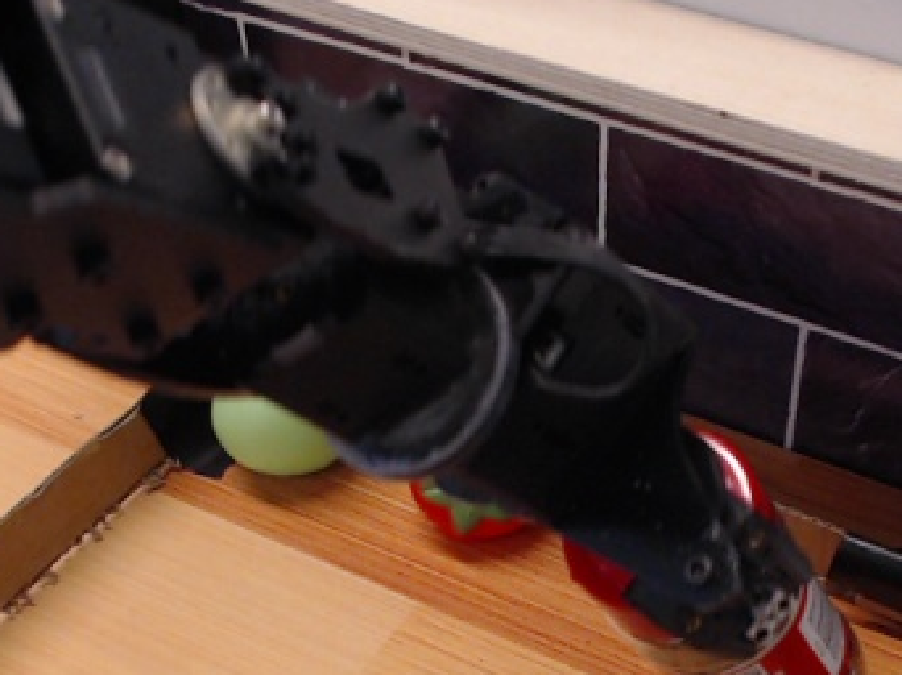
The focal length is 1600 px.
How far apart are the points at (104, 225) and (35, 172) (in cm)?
1.1
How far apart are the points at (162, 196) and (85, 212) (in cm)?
1.2
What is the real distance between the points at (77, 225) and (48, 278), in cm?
1.2
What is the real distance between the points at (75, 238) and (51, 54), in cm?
2.3
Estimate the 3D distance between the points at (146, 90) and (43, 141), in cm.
1.9
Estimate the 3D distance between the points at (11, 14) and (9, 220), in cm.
3.2
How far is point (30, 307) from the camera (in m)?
0.204
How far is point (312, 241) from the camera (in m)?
0.228
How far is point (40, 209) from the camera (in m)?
0.183
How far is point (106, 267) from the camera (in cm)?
20.3
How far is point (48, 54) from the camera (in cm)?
19.4
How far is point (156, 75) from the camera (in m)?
0.206
